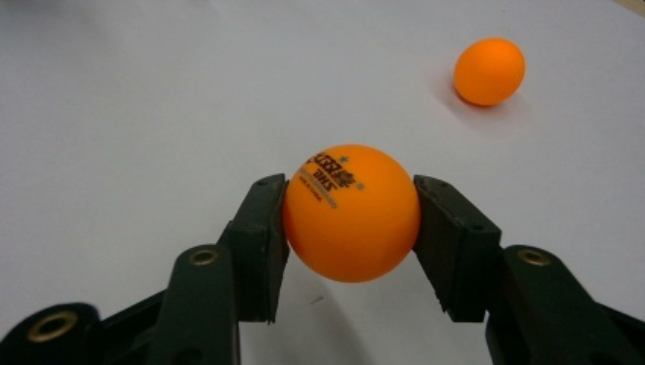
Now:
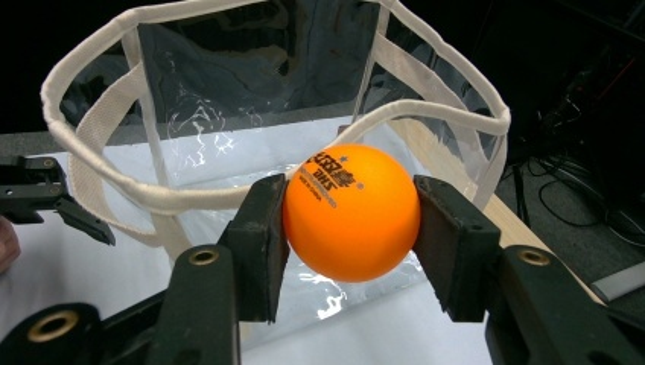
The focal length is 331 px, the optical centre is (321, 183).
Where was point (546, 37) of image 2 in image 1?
out of view
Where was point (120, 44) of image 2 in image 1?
out of view
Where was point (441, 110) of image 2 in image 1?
out of view
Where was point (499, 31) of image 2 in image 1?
out of view
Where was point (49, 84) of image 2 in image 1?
out of view
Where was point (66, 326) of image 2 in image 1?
on the gripper
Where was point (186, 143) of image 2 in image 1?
out of view
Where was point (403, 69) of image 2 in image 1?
out of view
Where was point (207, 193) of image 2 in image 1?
moved
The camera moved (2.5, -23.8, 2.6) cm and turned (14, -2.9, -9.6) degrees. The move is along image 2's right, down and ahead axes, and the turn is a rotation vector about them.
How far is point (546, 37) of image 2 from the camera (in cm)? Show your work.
Match in image 1: out of view, so can't triangulate
Estimated depth ≈ 120.6 cm
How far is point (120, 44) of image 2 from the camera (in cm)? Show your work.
Match in image 1: out of view, so can't triangulate
Estimated depth ≈ 22.1 cm
